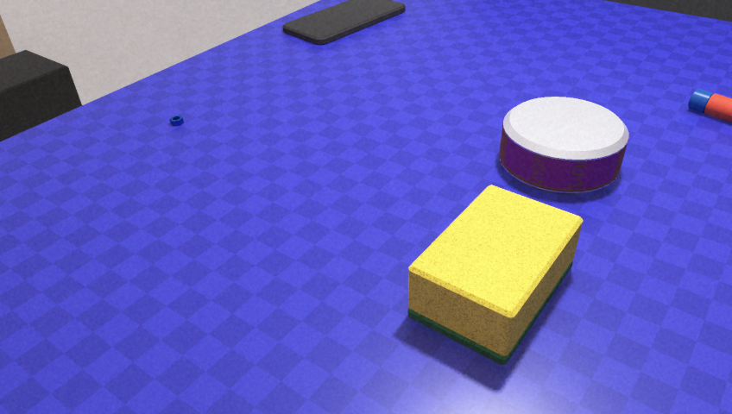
| straight-line distance the can at column 563, row 145 to the surface at column 198, row 334 | 256 millimetres. |
| straight-line distance the phone at column 342, row 20 to the sponge at column 493, row 272 | 452 millimetres. |
| straight-line distance the surface at column 166, row 305 to the surface at column 602, row 180 | 289 millimetres. |
| straight-line distance the surface at column 602, row 157 to the surface at column 536, row 238 | 108 millimetres. |
| straight-line distance the surface at column 492, row 130 to the surface at column 182, row 77 | 305 millimetres. |
| the can at column 563, row 145 distance from lens | 390 millimetres. |
| the sponge at column 493, row 272 camera distance | 294 millimetres. |
